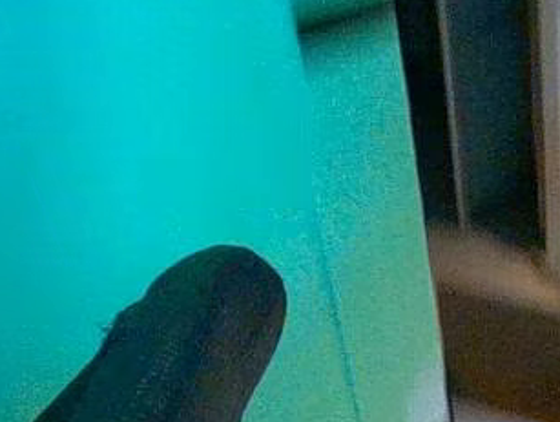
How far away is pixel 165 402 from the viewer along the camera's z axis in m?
0.07

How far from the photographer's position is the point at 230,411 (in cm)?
8.3

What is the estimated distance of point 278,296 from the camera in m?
0.11

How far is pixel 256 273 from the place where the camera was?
0.10 meters
